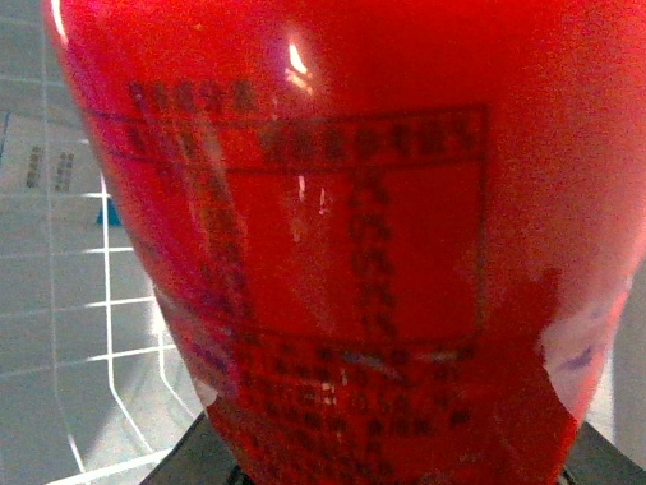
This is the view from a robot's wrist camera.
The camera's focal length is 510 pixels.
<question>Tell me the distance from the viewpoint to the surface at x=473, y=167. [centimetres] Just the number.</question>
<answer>5.1</answer>
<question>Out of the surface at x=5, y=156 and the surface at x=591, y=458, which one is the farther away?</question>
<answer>surface at x=5, y=156</answer>
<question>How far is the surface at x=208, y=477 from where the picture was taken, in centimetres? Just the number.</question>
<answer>6.7</answer>
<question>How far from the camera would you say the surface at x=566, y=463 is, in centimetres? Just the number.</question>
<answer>6.8</answer>
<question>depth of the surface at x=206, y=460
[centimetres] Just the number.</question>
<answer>6.9</answer>
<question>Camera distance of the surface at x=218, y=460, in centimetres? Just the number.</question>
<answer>6.9</answer>
